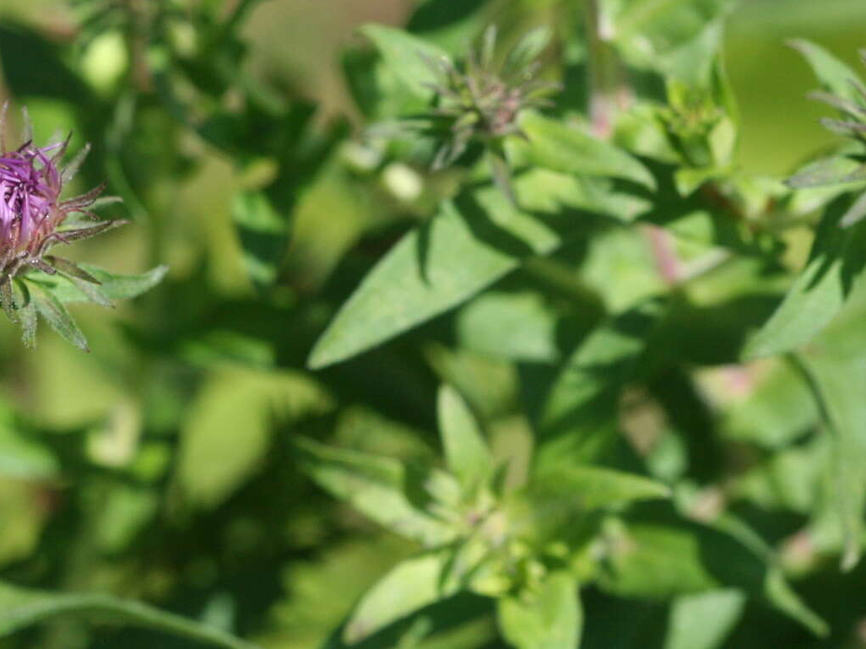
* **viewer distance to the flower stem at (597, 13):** 8.8 inches
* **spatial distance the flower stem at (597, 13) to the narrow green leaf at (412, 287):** 1.2 inches
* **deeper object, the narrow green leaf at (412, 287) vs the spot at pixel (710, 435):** the spot at pixel (710, 435)
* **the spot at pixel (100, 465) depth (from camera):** 10.2 inches
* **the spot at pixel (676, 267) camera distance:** 9.3 inches
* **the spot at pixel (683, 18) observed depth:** 8.8 inches
